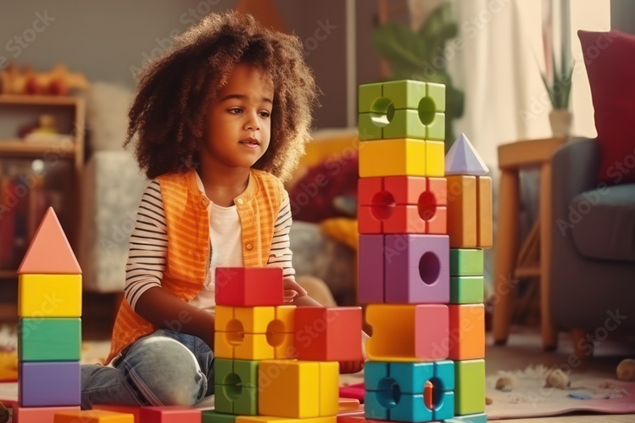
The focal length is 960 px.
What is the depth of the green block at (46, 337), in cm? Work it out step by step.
Edge pixels: (18, 339), (81, 339)
Physical span ≈ 8.3 cm
Apparent span = 81 − 18 = 63 px
Depth = focal length × physical span / apparent span = 960 × 8.3 / 63 = 126.5 cm
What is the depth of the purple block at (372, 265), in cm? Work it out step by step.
Edge pixels: (370, 234), (370, 304)
Physical span ≈ 9.4 cm
Apparent span = 304 − 234 = 70 px
Depth = focal length × physical span / apparent span = 960 × 9.4 / 70 = 128.9 cm
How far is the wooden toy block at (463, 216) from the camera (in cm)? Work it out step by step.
Edge pixels: (461, 175), (462, 248)
Physical span ≈ 10.2 cm
Apparent span = √((462 − 461)² + (248 − 175)²) = 73 px
Depth = focal length × physical span / apparent span = 960 × 10.2 / 73 = 134.1 cm
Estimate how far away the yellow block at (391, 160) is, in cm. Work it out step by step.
Edge pixels: (358, 159), (425, 157)
Physical span ≈ 9.0 cm
Apparent span = √((425 − 358)² + (159 − 157)²) = 67 px
Depth = focal length × physical span / apparent span = 960 × 9.0 / 67 = 129.0 cm
